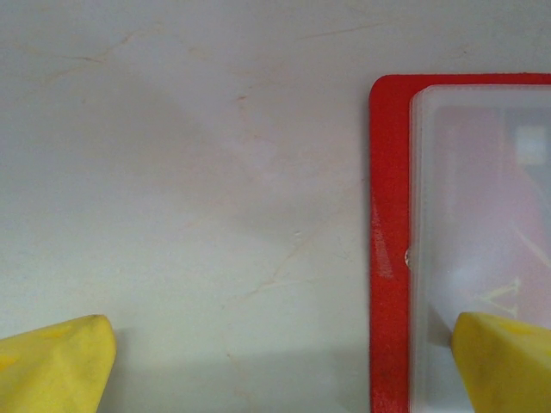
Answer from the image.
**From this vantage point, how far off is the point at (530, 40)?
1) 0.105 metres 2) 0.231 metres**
1

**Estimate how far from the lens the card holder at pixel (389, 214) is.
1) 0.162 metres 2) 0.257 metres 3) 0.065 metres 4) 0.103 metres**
4

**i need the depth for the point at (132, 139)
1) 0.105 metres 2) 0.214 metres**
1

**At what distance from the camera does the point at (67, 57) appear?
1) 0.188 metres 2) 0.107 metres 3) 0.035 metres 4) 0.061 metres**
2

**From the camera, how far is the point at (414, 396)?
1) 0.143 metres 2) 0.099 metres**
2

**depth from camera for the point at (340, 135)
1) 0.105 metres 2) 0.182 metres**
1

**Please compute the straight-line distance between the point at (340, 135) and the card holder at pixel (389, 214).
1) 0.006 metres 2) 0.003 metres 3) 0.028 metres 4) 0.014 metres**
3

